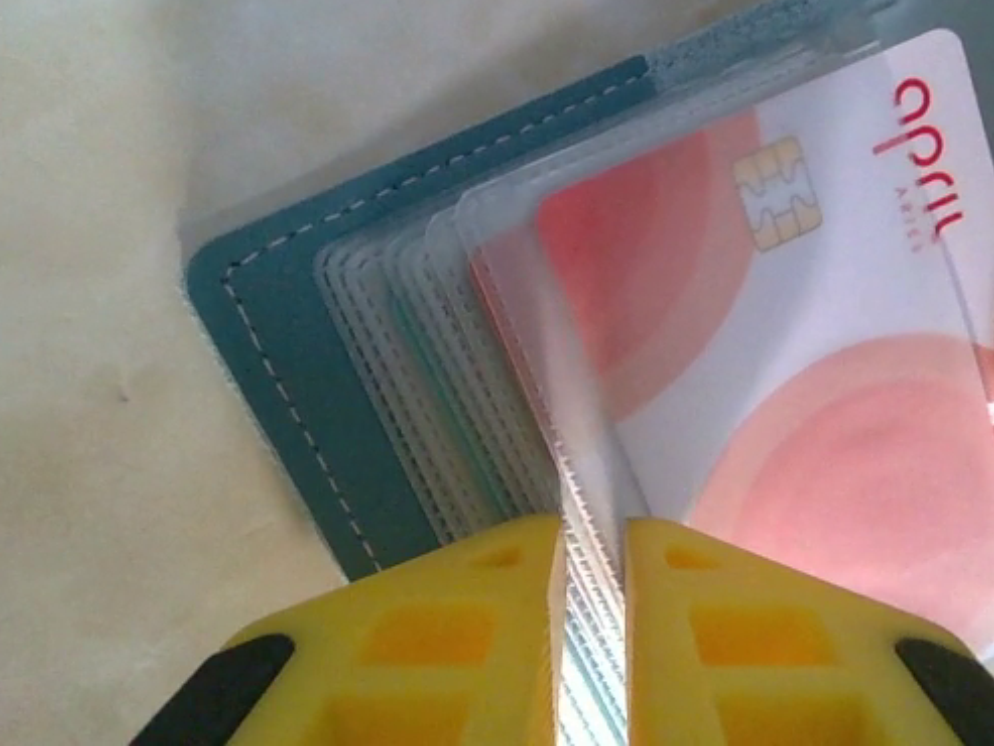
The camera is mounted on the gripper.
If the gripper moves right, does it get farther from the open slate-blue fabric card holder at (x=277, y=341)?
yes
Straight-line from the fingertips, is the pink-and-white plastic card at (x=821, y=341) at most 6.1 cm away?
yes
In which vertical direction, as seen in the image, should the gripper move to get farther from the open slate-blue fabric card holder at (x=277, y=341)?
down
